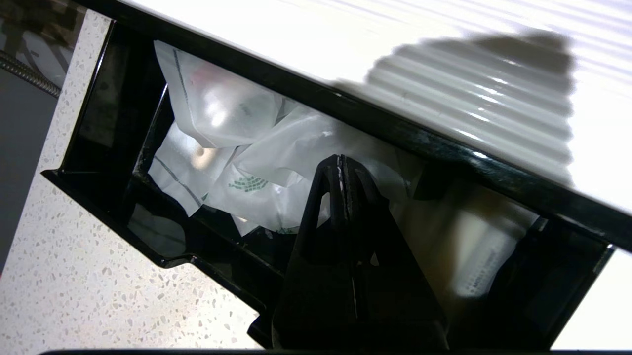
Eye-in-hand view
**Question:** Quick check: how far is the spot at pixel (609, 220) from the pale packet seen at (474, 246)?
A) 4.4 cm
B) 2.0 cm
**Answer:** A) 4.4 cm

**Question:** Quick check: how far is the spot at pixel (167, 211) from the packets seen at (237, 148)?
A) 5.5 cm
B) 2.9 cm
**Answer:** A) 5.5 cm

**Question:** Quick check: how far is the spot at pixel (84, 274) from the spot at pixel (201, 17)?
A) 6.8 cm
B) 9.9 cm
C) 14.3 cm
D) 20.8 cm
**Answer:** D) 20.8 cm

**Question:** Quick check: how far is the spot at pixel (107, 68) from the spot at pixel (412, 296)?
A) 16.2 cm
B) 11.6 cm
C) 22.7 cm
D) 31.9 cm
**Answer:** A) 16.2 cm

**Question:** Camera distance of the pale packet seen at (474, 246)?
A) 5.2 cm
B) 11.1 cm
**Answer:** B) 11.1 cm

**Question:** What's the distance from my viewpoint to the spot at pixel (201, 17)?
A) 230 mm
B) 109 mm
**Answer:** B) 109 mm

